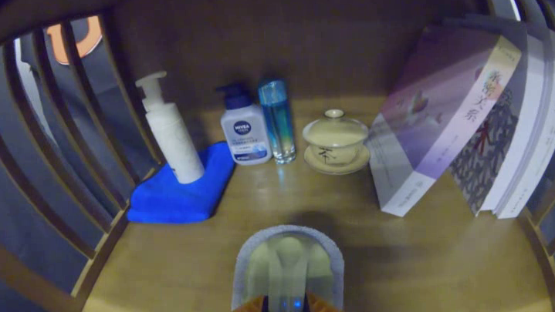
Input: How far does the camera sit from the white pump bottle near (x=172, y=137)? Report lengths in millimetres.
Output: That's 320 millimetres.
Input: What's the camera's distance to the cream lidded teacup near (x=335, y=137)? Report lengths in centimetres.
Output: 29.3 centimetres, roughly.
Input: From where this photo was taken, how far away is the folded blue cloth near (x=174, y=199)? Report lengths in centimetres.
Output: Close to 30.5 centimetres.
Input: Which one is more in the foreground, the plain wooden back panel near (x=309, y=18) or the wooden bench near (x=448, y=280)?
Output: The wooden bench is closest.
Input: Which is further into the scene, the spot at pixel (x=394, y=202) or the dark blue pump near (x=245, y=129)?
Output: The dark blue pump near (x=245, y=129) lies farther out.
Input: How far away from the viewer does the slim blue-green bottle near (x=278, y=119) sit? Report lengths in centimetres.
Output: Depth: 33.1 centimetres.
